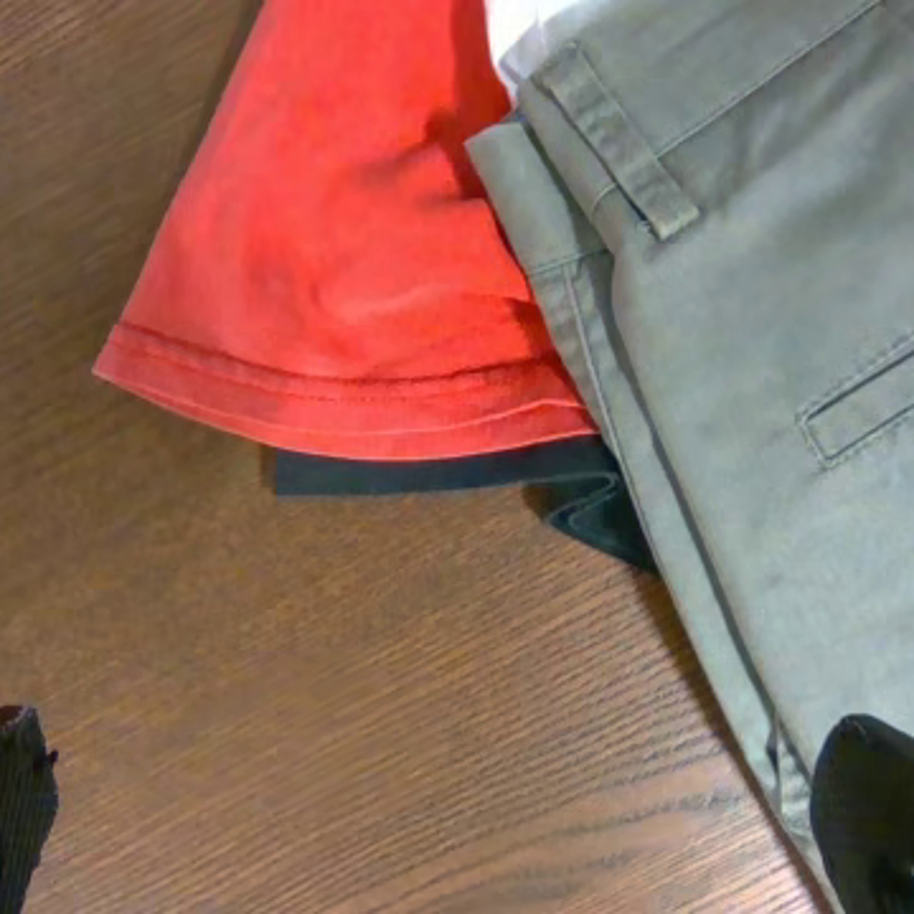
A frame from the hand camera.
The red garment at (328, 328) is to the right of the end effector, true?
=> nope
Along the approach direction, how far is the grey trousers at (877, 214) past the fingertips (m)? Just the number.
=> 0.12
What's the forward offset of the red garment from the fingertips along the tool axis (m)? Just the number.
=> 0.14
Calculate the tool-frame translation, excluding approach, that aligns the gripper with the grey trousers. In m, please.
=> 0.10 right and 0.04 up
